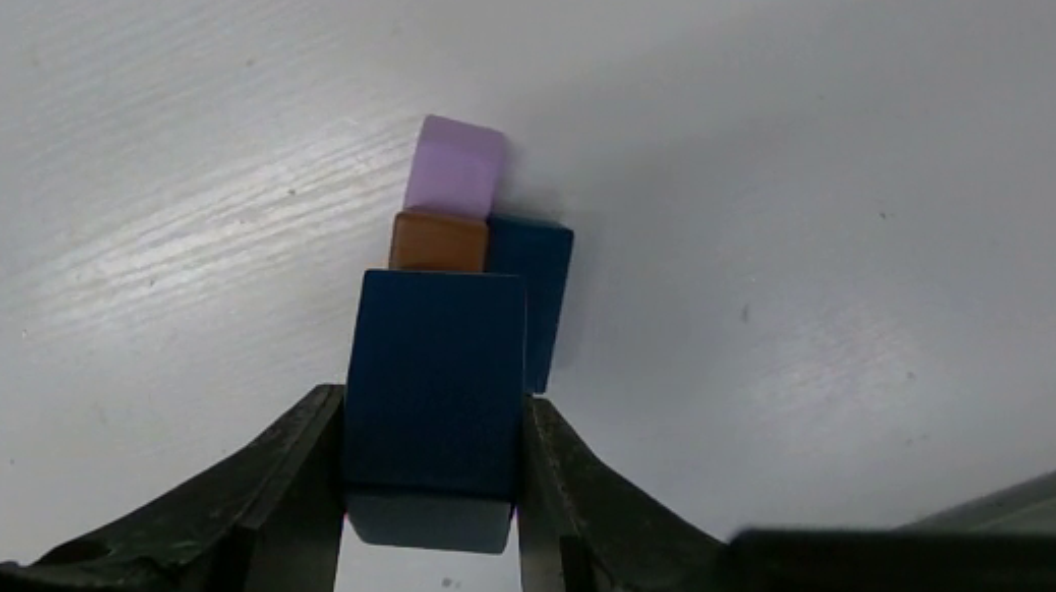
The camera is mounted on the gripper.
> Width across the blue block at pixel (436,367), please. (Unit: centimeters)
2.8 cm
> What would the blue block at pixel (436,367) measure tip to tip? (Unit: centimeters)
4.9 cm
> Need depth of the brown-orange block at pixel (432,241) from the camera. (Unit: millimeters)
249 mm
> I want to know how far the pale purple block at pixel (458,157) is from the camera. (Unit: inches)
10.8 in
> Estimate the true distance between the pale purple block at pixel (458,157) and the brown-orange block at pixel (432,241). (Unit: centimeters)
4.0 cm
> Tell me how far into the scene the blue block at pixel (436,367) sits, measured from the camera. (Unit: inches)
5.2 in
